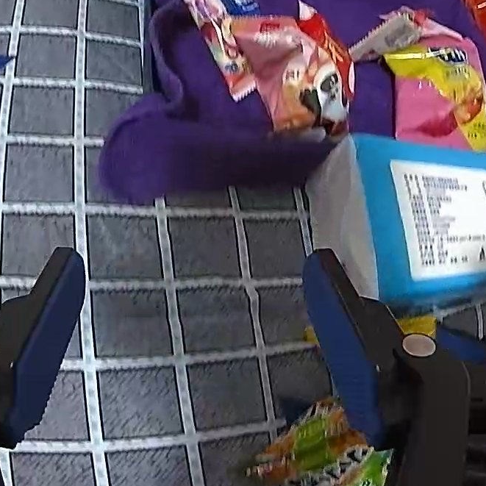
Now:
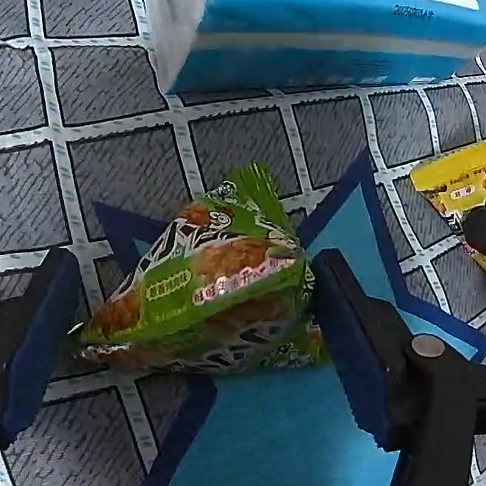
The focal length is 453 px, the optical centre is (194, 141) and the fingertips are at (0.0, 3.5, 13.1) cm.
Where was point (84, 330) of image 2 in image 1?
[259, 457]
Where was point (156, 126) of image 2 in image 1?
[317, 346]
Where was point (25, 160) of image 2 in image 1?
[240, 368]
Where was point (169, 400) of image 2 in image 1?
out of view
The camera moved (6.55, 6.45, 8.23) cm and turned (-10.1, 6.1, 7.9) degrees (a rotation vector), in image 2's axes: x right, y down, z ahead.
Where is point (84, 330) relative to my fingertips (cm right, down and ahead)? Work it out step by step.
Same point in image 1: (259, 457)
Lens distortion: too large to triangulate
Estimated depth ≈ 11.1 cm
Right of the camera ≈ -2.9 cm
Down from the camera ≈ 5.0 cm
From the fingertips = (right, down, depth) - fingertips = (-2.9, 5.0, 11.1) - (0.0, 3.5, 13.1) = (-2.9, 1.5, -2.0) cm
Would the fingertips close on that exact spot? maybe
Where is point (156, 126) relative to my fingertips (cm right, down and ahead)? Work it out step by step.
Same point in image 1: (317, 346)
Lens distortion: too large to triangulate
Estimated depth ≈ 15.3 cm
Right of the camera = (x - centre x) · depth / focal length = (156 - 194) · 15.3 / 453 = -1.3 cm
Down from the camera = (y - centre y) · depth / focal length = (126 - 141) · 15.3 / 453 = -0.5 cm
From the fingertips = (right, down, depth) - fingertips = (-1.3, -0.5, 15.3) - (0.0, 3.5, 13.1) = (-1.3, -4.0, 2.2) cm
Would the fingertips close on that exact spot? no
